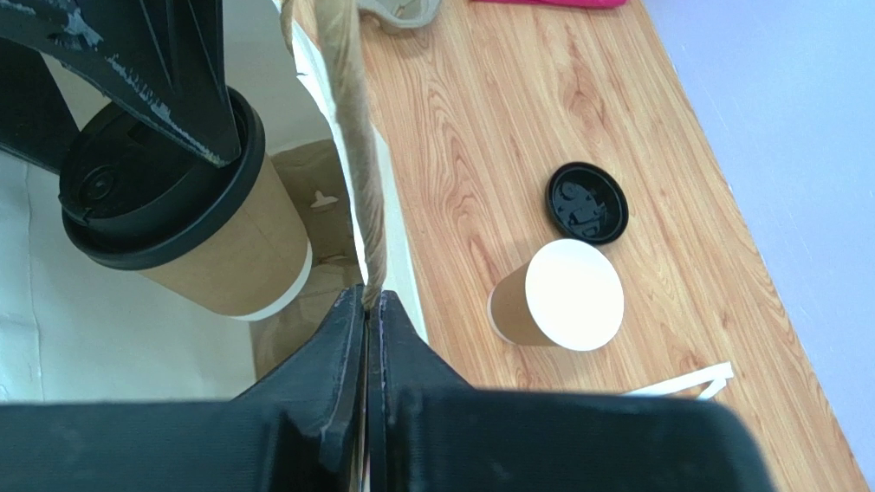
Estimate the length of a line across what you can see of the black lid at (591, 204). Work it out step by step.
True size ≈ 8.8 cm
Edges: (546, 190), (628, 216)
Size in the image = √((628 − 546)² + (216 − 190)²) = 86 px
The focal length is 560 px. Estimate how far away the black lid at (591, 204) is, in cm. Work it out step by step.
Depth = focal length × true size ÷ size in the image = 560 × 8.8 ÷ 86 = 57.3 cm
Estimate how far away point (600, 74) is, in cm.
63.9
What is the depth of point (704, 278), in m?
0.597
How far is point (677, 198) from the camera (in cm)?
61.8
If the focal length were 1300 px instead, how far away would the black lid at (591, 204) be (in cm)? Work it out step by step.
Depth = focal length × true size ÷ size in the image = 1300 × 8.8 ÷ 86 = 133.0 cm
